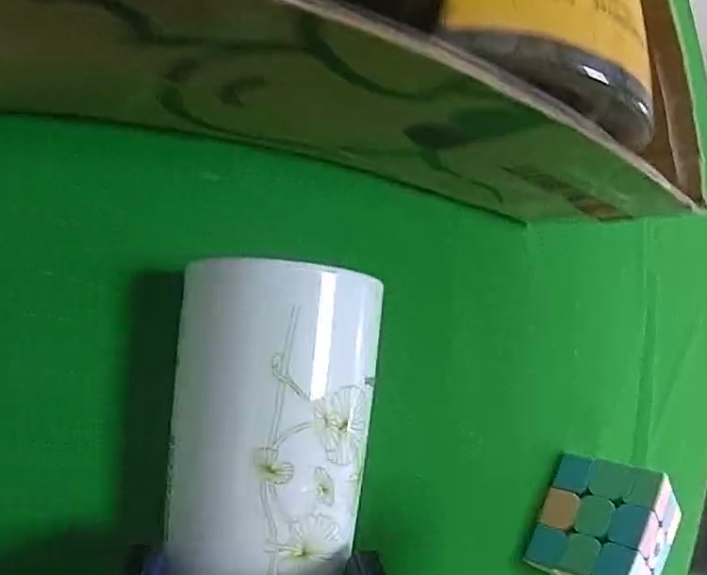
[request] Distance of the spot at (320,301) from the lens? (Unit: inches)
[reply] about 4.2in
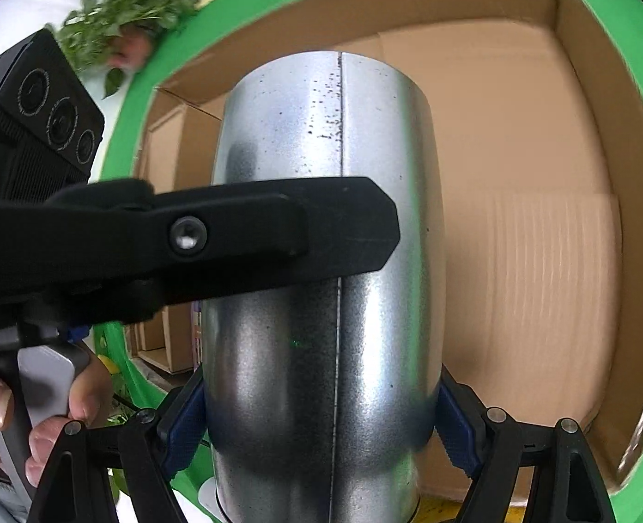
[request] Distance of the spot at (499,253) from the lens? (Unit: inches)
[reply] about 5.7in
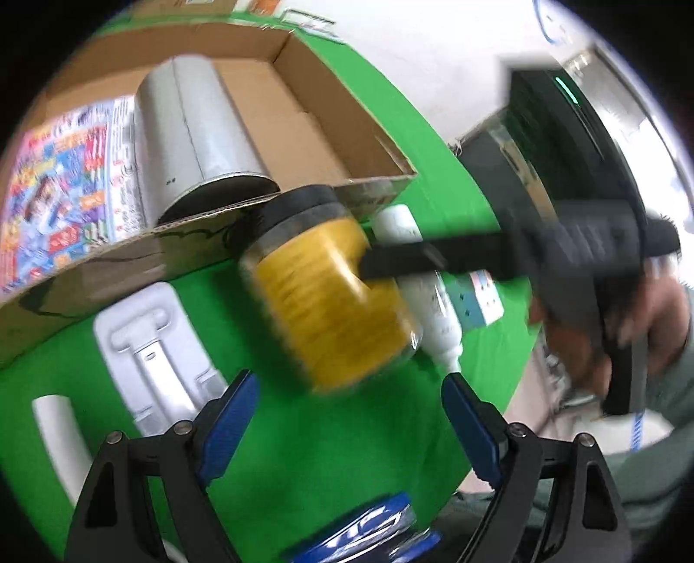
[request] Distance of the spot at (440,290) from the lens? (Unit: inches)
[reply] about 9.1in
